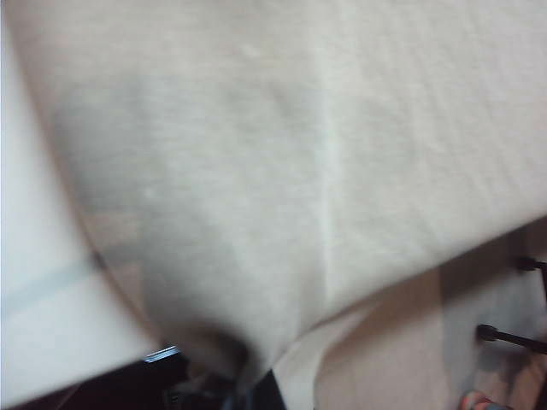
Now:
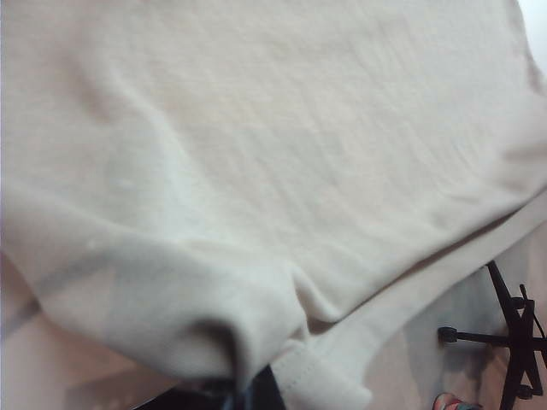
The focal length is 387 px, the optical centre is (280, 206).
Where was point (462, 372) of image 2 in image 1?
[496, 373]
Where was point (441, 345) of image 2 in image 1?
[478, 342]
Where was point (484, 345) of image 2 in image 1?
[523, 349]
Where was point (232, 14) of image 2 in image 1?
out of view
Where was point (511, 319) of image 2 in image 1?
out of view
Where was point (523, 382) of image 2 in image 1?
out of view
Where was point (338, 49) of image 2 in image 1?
out of view
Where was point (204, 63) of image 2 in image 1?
out of view
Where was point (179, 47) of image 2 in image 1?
out of view
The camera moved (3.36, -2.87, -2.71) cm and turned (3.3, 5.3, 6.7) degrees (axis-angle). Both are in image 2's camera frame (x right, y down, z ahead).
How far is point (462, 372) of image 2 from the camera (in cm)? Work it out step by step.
Same point in image 1: (496, 373)
Lens distortion: small
With the camera's turn undone = (496, 373) rotated by (-3.3, -5.3, -6.7) degrees = (474, 367)
Disparity in x = 474 - 462 = 12 px
Pixels from centre = 474 - 280 = 194 px
Depth = (focal length · move right - pixels from centre · move ahead) / disparity = (387 · 3.36 - 194 · (-2.71)) / 12 = (1300.32 - (-525.74)) / 12 = 1826.06 / 12 = 152.2 cm
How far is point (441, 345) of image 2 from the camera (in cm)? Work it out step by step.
Same point in image 1: (478, 342)
Lens distortion: small
With the camera's turn undone = (478, 342) rotated by (-3.3, -5.3, -6.7) degrees = (453, 339)
Disparity in x = 453 - 441 = 12 px
Pixels from centre = 453 - 280 = 173 px
Depth = (focal length · move right - pixels from centre · move ahead) / disparity = (387 · 3.36 - 173 · (-2.71)) / 12 = (1300.32 - (-468.83)) / 12 = 1769.15 / 12 = 147.4 cm
